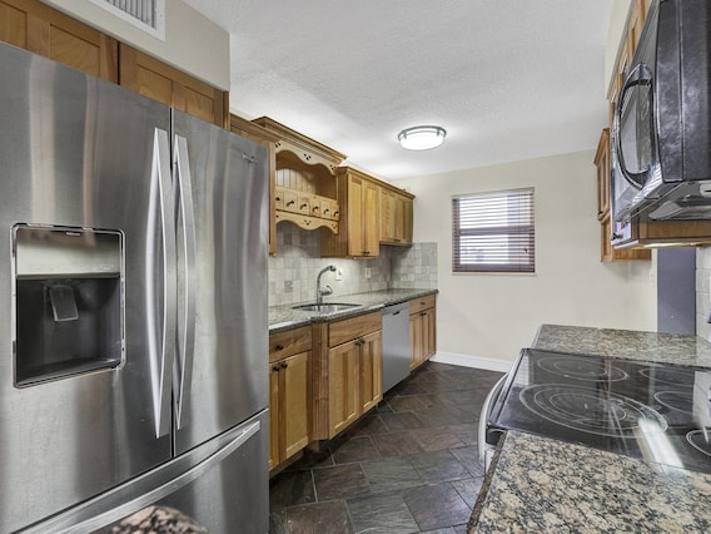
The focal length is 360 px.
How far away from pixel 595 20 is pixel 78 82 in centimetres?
214

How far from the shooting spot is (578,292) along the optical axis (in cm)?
379

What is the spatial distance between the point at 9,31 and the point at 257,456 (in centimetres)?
172

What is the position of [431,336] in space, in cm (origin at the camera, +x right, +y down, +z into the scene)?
(90, 83, 434)

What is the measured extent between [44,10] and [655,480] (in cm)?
200

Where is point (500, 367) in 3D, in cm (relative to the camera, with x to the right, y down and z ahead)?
(163, 114, 415)

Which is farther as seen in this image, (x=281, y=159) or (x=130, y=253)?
(x=281, y=159)

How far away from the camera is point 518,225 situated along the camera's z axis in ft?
13.5

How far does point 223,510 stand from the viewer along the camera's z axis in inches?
54.0

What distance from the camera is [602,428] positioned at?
863mm

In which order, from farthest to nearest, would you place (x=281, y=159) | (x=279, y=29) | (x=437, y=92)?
(x=281, y=159) → (x=437, y=92) → (x=279, y=29)

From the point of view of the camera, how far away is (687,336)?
1879 mm

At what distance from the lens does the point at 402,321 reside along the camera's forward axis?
3.54 meters

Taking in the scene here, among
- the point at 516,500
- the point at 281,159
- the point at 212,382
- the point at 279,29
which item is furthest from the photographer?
the point at 281,159

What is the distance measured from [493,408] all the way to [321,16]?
1.77 metres

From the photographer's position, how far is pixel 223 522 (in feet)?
4.50

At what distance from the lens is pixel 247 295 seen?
4.88 feet

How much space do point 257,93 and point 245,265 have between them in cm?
145

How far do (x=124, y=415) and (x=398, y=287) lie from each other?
395 cm

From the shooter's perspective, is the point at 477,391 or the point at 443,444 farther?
the point at 477,391

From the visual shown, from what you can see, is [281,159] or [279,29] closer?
[279,29]

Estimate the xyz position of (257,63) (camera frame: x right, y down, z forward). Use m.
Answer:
(-0.55, -1.14, 2.04)

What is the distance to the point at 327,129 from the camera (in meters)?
3.07
